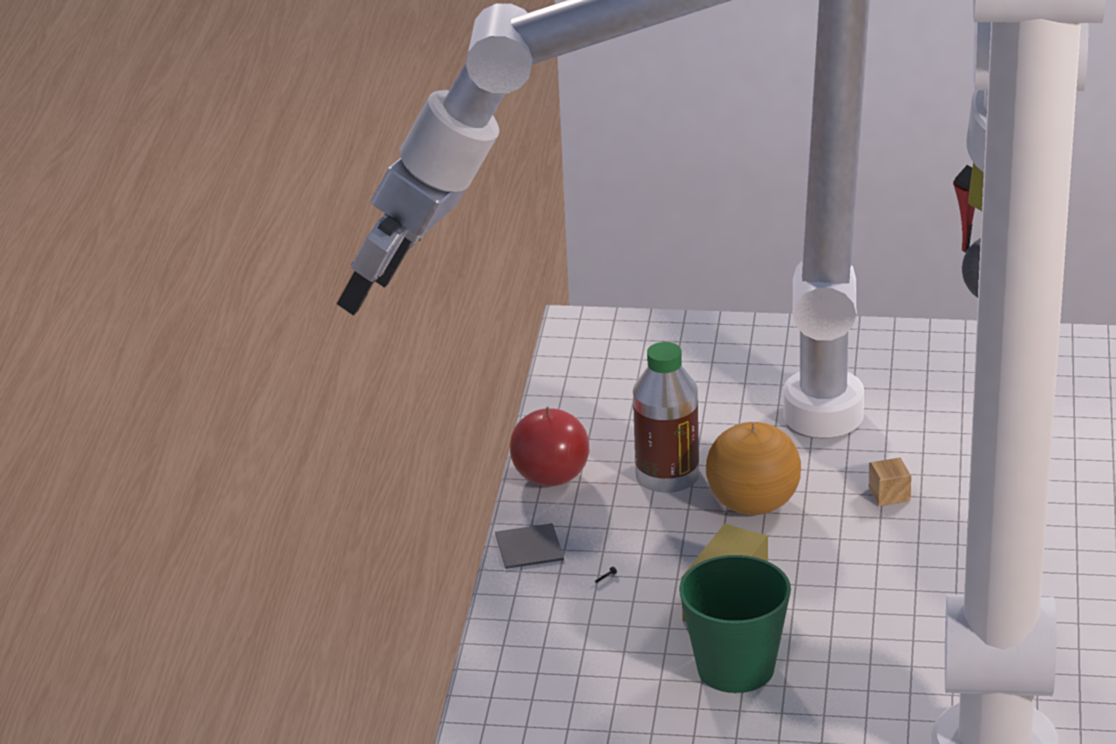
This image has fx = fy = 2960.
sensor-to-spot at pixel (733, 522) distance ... 2.56 meters
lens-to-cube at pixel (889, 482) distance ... 2.56 meters
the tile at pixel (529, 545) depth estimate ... 2.54 meters
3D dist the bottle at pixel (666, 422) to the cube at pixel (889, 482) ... 0.20 meters
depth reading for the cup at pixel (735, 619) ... 2.41 meters
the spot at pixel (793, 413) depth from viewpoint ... 2.66 meters
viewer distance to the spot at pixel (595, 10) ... 2.47 meters
